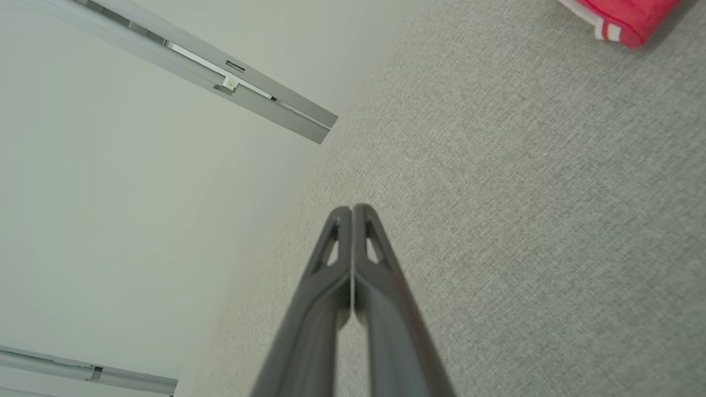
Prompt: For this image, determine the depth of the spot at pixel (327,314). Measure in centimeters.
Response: 7.0 centimeters

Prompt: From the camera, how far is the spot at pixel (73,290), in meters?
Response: 0.930 meters

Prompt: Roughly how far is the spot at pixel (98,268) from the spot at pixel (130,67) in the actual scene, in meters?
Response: 0.537 meters

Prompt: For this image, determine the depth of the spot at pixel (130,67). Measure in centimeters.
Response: 65.8 centimeters

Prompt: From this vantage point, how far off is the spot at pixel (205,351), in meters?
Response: 0.520 meters

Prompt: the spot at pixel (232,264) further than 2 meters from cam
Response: no

